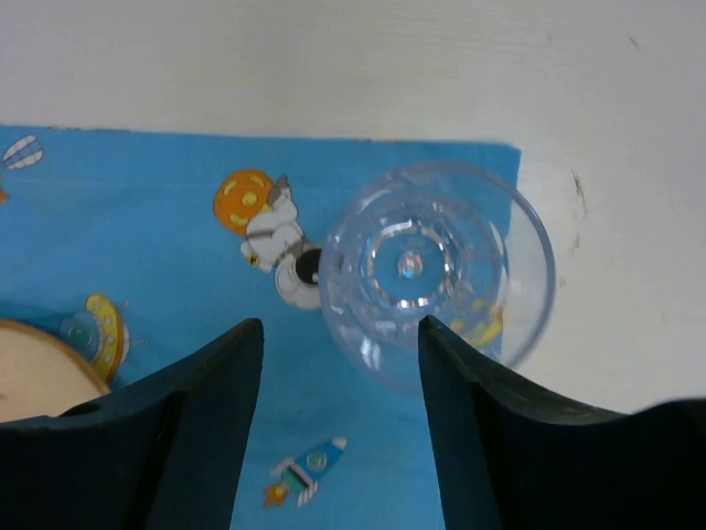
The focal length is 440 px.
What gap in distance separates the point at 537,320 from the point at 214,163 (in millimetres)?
199

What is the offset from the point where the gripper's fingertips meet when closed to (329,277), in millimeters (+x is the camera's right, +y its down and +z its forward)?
(-9, -14, 90)

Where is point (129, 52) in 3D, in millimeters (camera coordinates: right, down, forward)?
(-121, -116, 232)

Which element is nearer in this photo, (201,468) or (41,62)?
(201,468)

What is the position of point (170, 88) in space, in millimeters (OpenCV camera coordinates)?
(-100, -97, 234)

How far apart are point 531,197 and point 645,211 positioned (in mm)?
67

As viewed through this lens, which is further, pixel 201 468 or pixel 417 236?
pixel 417 236

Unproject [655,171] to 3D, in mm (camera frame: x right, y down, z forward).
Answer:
(169, -54, 243)

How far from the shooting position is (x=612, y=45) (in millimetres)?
238

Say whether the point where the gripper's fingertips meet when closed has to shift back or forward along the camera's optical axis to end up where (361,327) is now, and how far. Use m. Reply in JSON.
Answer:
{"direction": "forward", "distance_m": 0.093}

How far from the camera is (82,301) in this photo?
0.234 meters

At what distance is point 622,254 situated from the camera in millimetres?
246

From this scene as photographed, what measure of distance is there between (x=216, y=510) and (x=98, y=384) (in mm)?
156

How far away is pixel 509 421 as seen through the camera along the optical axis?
6.3 centimetres

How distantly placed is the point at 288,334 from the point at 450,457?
15.2cm

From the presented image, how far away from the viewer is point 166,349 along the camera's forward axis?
23.8cm

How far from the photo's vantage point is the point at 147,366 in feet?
0.782

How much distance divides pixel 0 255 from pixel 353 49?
0.723 feet

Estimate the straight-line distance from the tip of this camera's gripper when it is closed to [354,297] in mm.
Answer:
92

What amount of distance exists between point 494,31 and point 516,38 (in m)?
0.013

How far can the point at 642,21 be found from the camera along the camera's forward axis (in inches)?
9.35

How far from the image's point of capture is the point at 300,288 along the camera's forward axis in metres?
0.239

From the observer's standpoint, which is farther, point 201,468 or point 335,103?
point 335,103

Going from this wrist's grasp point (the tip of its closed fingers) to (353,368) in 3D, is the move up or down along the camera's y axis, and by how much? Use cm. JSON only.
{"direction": "down", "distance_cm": 3.7}

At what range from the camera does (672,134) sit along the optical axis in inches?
9.51
